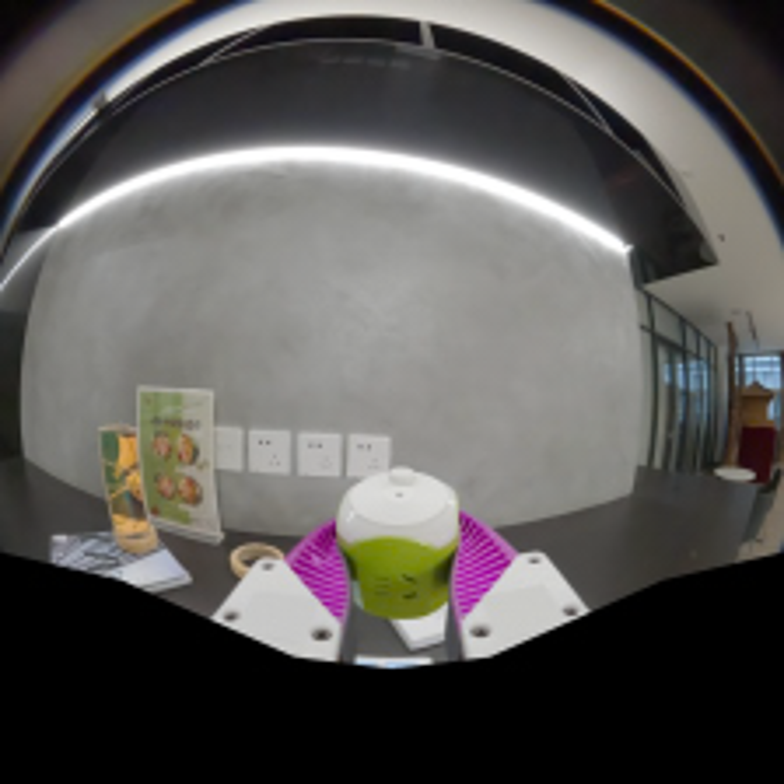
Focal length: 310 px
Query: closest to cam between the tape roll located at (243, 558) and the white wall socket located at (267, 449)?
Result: The tape roll.
